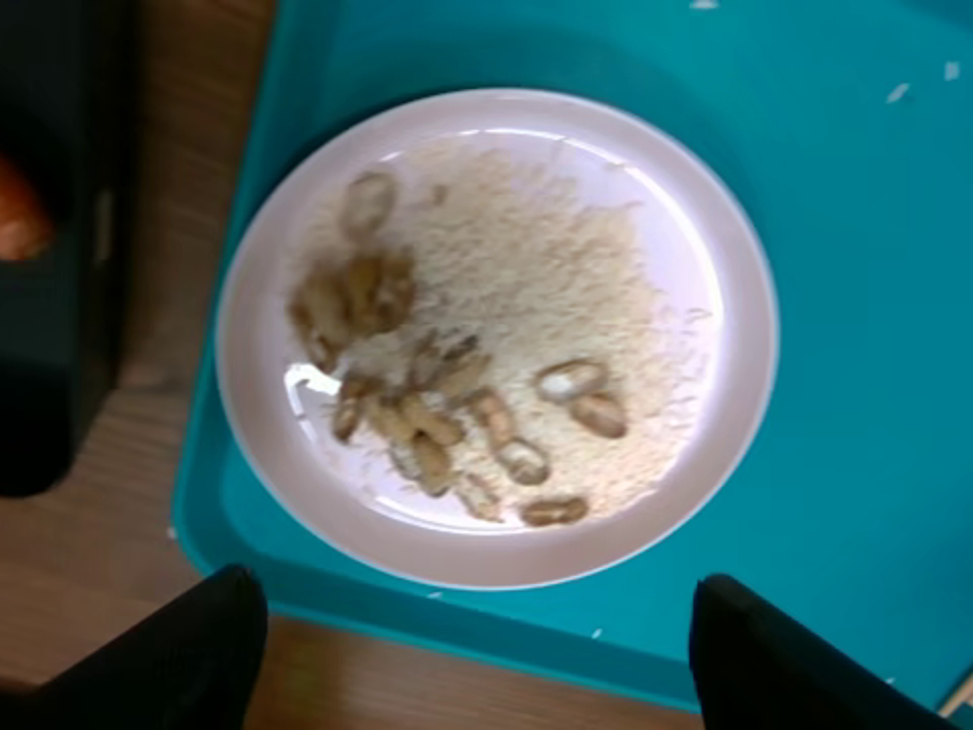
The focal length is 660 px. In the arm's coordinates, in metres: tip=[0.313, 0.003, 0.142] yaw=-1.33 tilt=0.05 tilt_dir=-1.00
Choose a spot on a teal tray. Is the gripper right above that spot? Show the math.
Teal tray: at (927, 487)
Where the gripper would land: (460, 295)
Gap right in the picture ≈ 0.196 m
Gap up in the picture ≈ -0.089 m
Picture right, in the arm's axes = (cos(yaw), sin(yaw)) = (cos(-1.33), sin(-1.33)) = (0.238, -0.971)
Picture up, in the arm's axes = (-sin(yaw), cos(yaw)) = (0.971, 0.238)
Move = gap right * picture right + gap up * picture up = 0.196 * (0.238, -0.971) + (-0.089) * (0.971, 0.238) = (-0.040, -0.211) m
Target = tip + move = (0.313, 0.003) + (-0.040, -0.211) = (0.273, -0.208) m
Distance to move = sqrt((-0.040)^2 + (-0.211)^2) = 0.215 m
Lined up (within 0.02 m)? 0.215 >= 0.02, so no
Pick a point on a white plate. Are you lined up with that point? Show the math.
White plate: at (408, 534)
Where the gripper would land: (460, 295)
Gap right in the picture ≈ -0.022 m
Gap up in the picture ≈ -0.105 m
Picture right, in the arm's axes = (cos(yaw), sin(yaw)) = (cos(-1.33), sin(-1.33)) = (0.238, -0.971)
Picture up, in the arm's axes = (-sin(yaw), cos(yaw)) = (0.971, 0.238)
Move = gap right * picture right + gap up * picture up = -0.022 * (0.238, -0.971) + (-0.105) * (0.971, 0.238) = (-0.107, -0.004) m
Target = tip + move = (0.313, 0.003) + (-0.107, -0.004) = (0.206, -0.001) m
Distance to move = sqrt((-0.107)^2 + (-0.004)^2) = 0.107 m
Lined up (within 0.02 m)? 0.107 >= 0.02, so no
